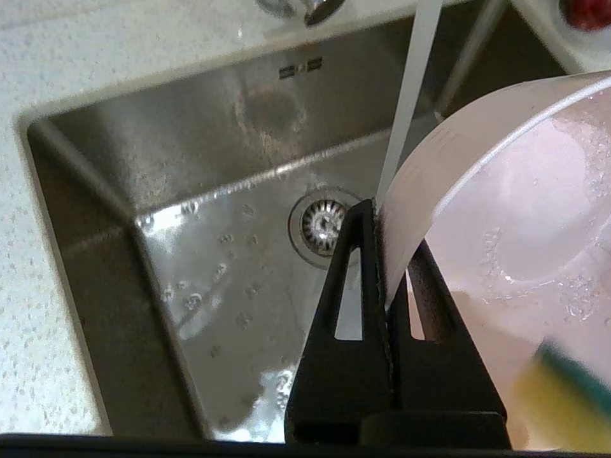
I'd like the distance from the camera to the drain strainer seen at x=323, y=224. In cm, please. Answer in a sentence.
The camera is separated from the drain strainer seen at x=323, y=224 by 56.3 cm.
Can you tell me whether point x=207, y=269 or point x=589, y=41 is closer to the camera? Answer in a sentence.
In the comparison between point x=207, y=269 and point x=589, y=41, the closer to the camera is point x=589, y=41.
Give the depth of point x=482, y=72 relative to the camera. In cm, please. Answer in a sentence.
The distance from the camera to point x=482, y=72 comes out to 51.9 cm.
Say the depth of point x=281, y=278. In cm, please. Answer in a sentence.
By my estimate, point x=281, y=278 is 53.6 cm from the camera.
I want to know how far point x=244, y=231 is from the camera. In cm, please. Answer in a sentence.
Looking through the camera, point x=244, y=231 is about 55.7 cm away.
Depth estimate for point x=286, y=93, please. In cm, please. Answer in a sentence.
The camera sees point x=286, y=93 at a depth of 45.6 cm.
